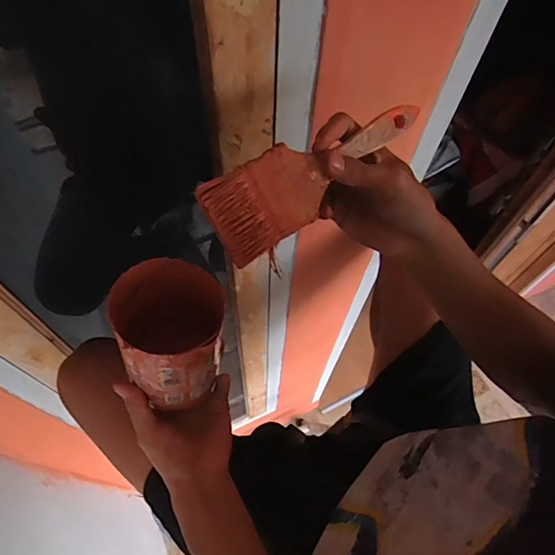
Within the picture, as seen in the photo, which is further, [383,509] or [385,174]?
[383,509]

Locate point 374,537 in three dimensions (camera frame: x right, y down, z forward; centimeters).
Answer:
(8.0, 21.3, 35.1)

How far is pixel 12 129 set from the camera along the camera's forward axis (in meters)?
0.698

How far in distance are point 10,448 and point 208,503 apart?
667 millimetres

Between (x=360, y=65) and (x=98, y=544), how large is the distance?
1309 mm

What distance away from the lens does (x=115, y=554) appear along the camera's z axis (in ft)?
3.904

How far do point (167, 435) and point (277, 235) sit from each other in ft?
0.705

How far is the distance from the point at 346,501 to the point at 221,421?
0.495 feet

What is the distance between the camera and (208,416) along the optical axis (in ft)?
1.388

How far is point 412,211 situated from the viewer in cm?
35.0

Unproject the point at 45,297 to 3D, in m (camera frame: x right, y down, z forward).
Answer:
(-0.346, 0.030, 0.639)

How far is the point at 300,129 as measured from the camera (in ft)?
1.497

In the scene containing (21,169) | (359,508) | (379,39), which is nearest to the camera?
(359,508)

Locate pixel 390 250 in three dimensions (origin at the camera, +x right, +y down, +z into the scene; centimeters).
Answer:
(10.1, -2.4, 38.3)

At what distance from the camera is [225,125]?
422 millimetres

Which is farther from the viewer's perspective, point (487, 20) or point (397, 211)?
point (487, 20)

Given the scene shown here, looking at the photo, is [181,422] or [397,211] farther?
[181,422]

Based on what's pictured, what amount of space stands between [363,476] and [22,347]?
1.514 ft

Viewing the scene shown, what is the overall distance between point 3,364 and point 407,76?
0.737m

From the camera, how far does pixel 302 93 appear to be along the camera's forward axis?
0.425 meters

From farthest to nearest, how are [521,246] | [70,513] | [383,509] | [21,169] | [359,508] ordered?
[521,246] → [70,513] → [21,169] → [359,508] → [383,509]

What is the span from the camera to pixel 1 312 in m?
0.493

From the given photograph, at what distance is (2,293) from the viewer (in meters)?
0.480
